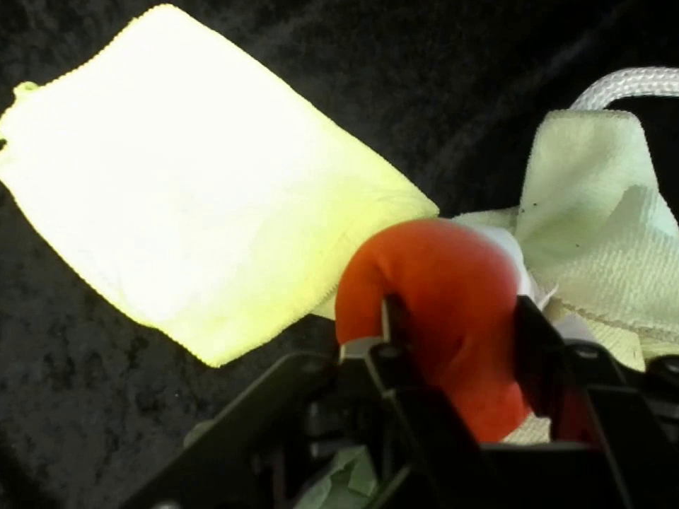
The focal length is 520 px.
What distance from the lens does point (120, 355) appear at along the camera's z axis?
0.934 ft

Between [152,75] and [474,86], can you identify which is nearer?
[152,75]

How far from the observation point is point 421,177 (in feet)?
0.902

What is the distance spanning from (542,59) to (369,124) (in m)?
0.098

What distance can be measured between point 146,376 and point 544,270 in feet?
0.691

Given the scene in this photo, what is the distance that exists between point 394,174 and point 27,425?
0.237 metres

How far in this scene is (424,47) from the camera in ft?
0.902

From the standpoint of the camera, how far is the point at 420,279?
15.6cm

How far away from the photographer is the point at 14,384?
28.8 cm

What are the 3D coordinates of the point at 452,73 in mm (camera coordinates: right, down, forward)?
(60, -97, 274)

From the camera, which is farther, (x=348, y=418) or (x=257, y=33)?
(x=257, y=33)

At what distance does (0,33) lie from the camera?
285mm

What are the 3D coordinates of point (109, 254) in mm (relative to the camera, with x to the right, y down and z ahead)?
(-103, 0, 238)

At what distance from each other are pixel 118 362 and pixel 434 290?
0.203 metres

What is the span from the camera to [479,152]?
0.273 m

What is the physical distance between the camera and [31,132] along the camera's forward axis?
249 mm

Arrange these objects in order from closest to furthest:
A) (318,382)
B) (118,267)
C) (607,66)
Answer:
(318,382) < (118,267) < (607,66)
